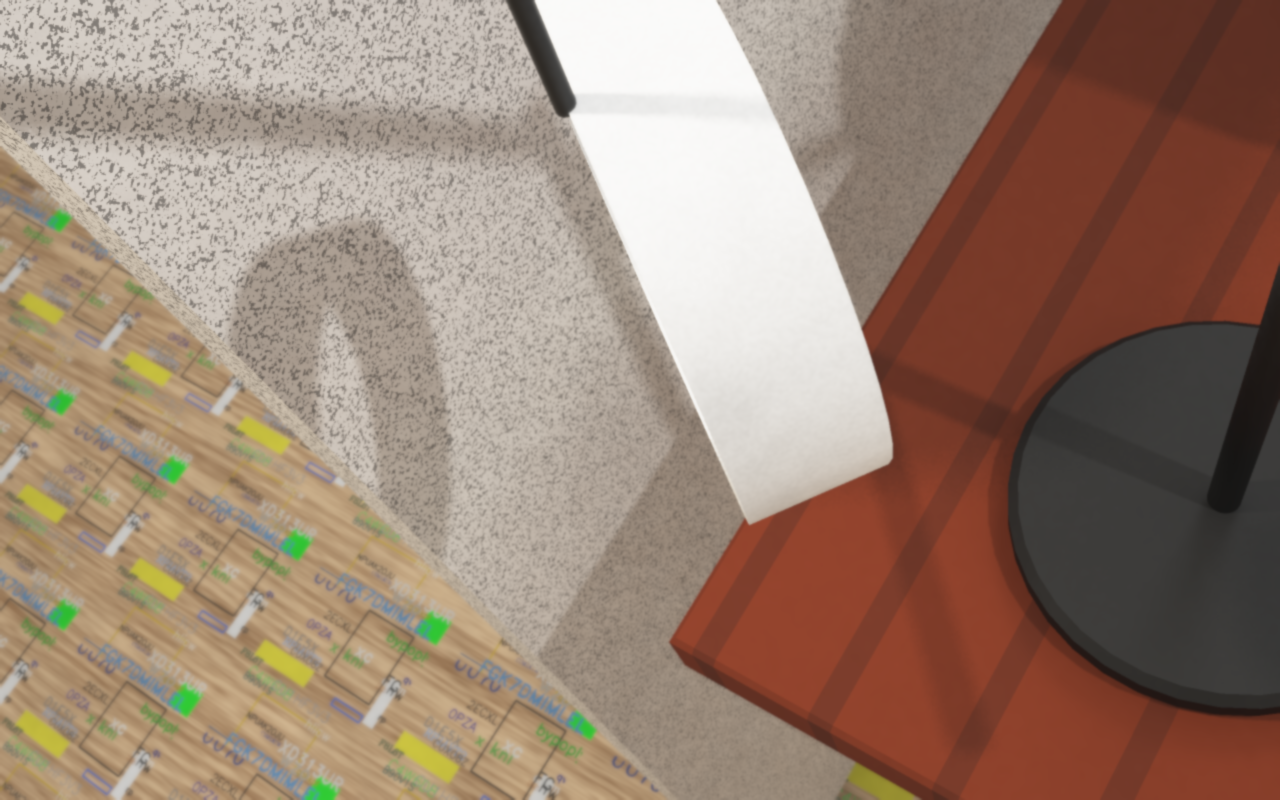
Question: Need depth of the point at (x=690, y=50) from the camera.
Answer: 188 mm

Question: Camera distance of the point at (x=726, y=461)?
Answer: 199 mm

Question: Pick the farther one: the point at (x=18, y=639) or the point at (x=431, y=439).
Answer: the point at (x=18, y=639)

Question: At what distance from the camera does the point at (x=909, y=342) appear?
Answer: 476 mm

Question: Which is the more faraway one, the point at (x=1262, y=375) or the point at (x=426, y=574)?
Answer: the point at (x=426, y=574)

Question: Estimate the real-world distance between the point at (x=426, y=574) and the point at (x=726, y=461).
Answer: 1333 mm

